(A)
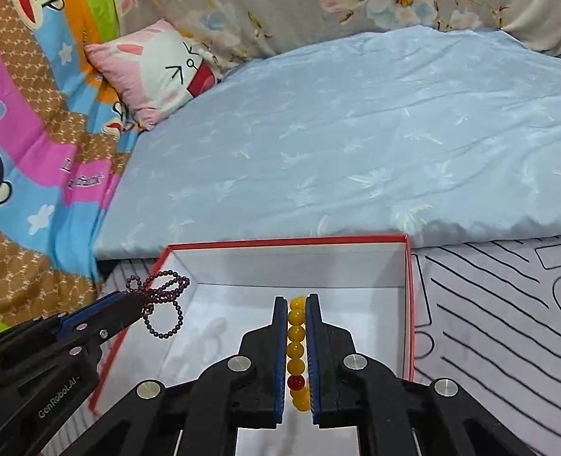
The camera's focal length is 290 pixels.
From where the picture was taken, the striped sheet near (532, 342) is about 152 mm away.
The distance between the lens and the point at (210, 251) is 271 mm.
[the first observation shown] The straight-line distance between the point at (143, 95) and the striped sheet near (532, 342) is 943 mm.
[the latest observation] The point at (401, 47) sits 657 mm from the camera.
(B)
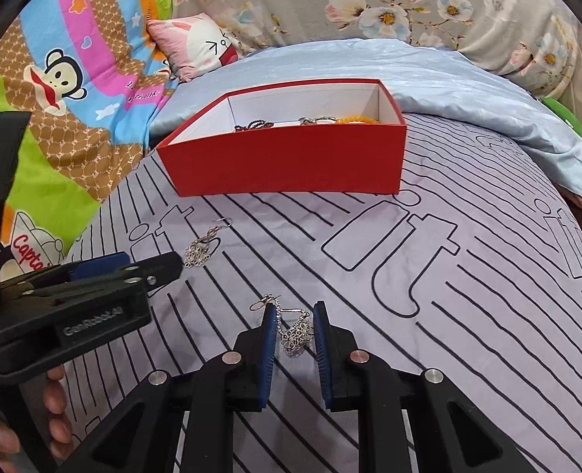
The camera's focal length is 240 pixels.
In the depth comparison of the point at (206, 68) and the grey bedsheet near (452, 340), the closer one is the grey bedsheet near (452, 340).
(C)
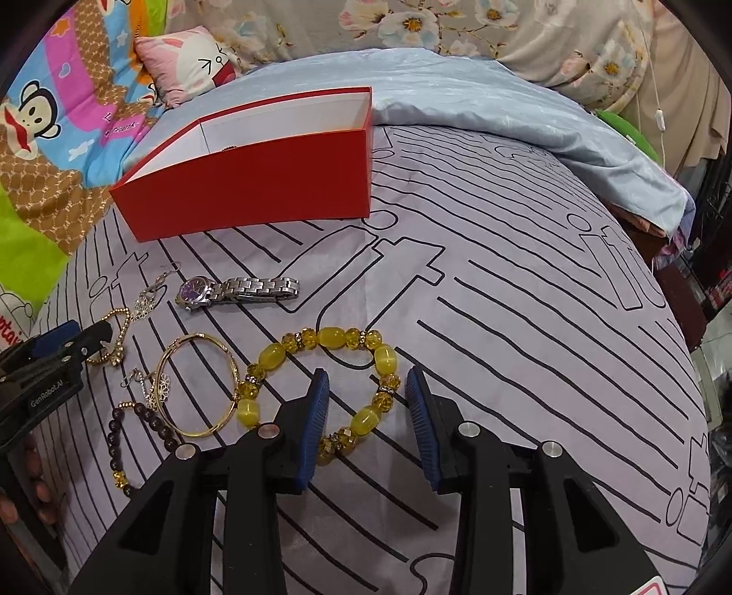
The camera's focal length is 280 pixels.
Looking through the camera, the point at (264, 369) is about 130 mm away.
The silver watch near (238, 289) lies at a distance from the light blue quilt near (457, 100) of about 400 mm.
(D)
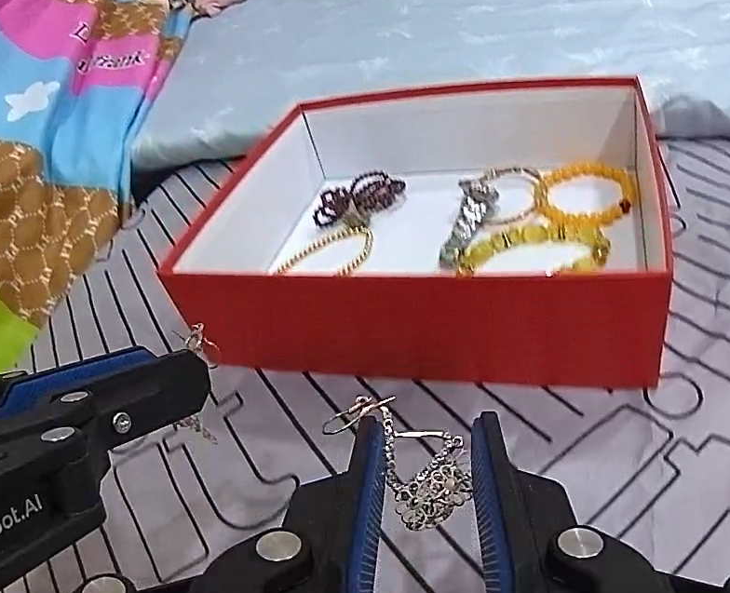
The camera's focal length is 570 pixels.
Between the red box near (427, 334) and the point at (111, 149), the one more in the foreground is the red box near (427, 334).
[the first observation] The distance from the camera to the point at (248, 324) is 263 mm.
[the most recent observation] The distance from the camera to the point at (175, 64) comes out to 668 mm.
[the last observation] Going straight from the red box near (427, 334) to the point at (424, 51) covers 336 mm.
